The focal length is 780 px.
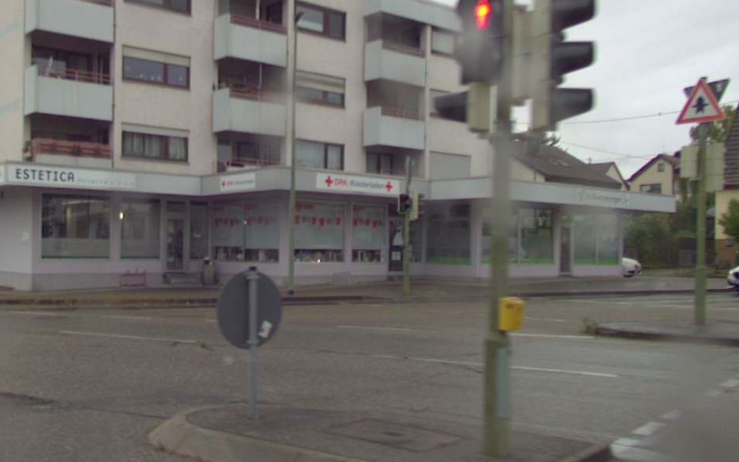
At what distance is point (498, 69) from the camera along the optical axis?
15.9 feet

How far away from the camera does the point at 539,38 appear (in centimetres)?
499

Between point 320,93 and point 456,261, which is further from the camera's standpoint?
point 320,93

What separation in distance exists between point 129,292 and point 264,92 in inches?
392

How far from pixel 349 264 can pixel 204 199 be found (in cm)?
611

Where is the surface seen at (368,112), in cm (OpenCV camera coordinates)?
(-9, -492, 3404)

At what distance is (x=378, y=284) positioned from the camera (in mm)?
28157

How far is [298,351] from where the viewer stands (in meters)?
10.7

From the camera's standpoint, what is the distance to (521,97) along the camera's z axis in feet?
16.4

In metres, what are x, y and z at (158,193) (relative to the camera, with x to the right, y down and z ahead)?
(-7.29, -1.26, 26.25)

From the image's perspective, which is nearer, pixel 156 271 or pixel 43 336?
pixel 43 336

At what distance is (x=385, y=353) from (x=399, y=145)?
24.3m

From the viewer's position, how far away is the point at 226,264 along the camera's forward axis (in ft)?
94.7

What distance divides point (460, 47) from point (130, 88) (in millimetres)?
24392

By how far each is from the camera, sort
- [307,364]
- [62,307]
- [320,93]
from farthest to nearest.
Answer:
[320,93] > [62,307] > [307,364]

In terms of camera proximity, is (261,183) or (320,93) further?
(320,93)

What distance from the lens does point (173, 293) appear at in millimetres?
24364

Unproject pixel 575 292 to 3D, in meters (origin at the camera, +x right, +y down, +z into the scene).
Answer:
(6.28, 1.88, 26.07)

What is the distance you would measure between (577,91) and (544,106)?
196 millimetres

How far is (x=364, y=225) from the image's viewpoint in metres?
29.6

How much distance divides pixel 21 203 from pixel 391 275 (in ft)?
45.9

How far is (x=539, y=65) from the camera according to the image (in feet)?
16.4

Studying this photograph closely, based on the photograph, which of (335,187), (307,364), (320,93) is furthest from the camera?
(320,93)
